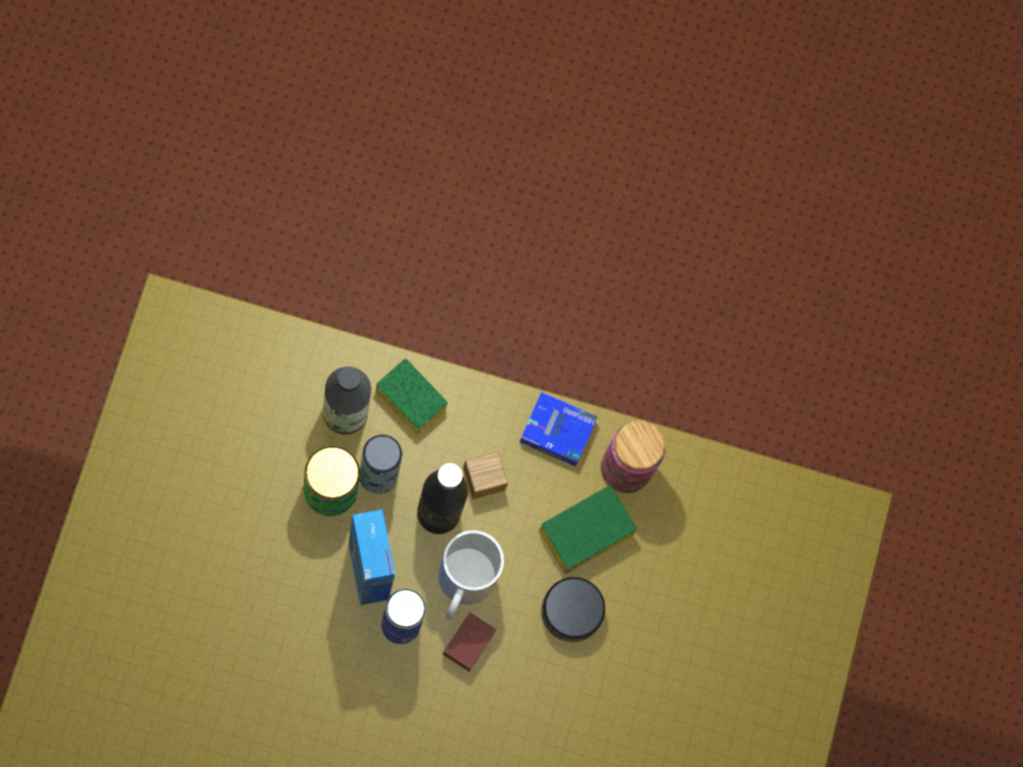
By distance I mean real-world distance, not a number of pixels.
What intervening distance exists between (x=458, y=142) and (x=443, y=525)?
42.61 inches

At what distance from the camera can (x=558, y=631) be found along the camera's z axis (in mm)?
3408

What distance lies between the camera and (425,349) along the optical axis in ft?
13.807

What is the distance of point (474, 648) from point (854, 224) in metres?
1.294

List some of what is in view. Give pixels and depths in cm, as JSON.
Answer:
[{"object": "jar", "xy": [632, 456], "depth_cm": 336.7}, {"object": "can", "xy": [380, 463], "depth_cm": 334.2}]

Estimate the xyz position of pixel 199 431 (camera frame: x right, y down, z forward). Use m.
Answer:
(-0.426, 0.066, 3.468)

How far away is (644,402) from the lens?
13.841 ft

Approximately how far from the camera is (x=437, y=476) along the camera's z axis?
3.303m

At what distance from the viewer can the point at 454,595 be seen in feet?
11.177

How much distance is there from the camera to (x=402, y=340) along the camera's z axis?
4.209 meters

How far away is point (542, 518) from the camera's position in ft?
11.420

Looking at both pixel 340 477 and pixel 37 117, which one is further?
pixel 37 117

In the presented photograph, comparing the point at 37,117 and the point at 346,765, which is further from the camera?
the point at 37,117

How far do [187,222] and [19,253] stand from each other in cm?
28.0

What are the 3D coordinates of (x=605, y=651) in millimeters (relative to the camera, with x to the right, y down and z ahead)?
(128, 363, 3441)

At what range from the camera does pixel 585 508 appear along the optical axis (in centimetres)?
345.0

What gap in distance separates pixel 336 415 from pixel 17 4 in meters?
1.282
